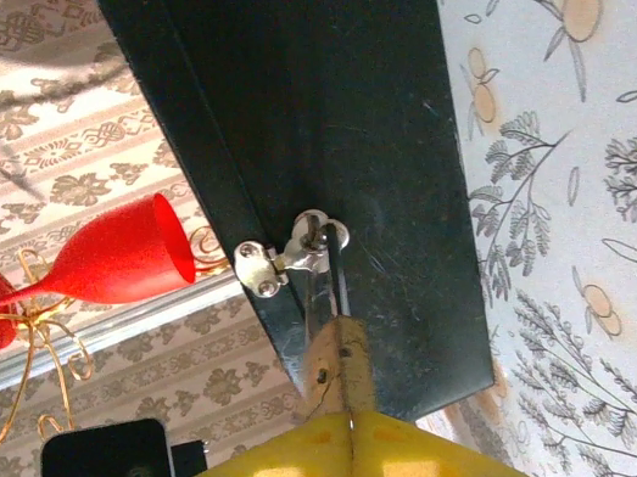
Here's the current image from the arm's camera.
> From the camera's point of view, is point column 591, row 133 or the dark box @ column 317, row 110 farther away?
the dark box @ column 317, row 110
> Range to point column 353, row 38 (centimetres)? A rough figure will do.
about 13 centimetres
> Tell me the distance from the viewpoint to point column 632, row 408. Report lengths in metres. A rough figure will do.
about 0.11 metres
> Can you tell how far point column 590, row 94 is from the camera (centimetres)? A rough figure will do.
about 9 centimetres
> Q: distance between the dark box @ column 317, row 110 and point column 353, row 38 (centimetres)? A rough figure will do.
about 2 centimetres
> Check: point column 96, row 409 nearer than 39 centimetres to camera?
no
